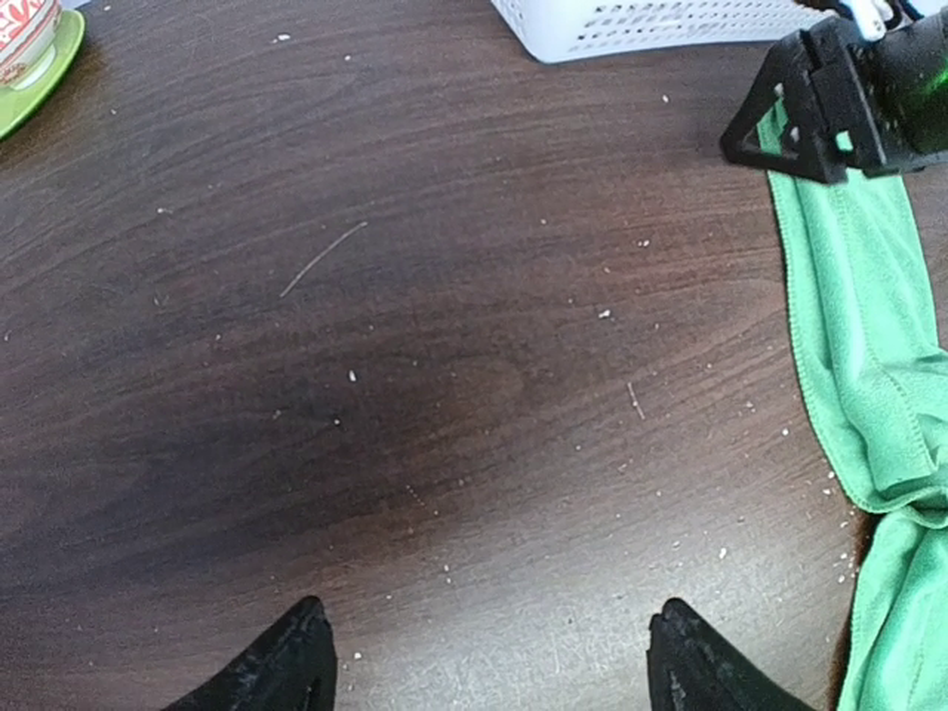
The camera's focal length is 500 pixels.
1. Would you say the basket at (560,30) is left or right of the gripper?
right
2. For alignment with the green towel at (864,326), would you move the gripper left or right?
right
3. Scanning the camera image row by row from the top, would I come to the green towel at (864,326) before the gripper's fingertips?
yes
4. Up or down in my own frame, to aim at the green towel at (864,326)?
up
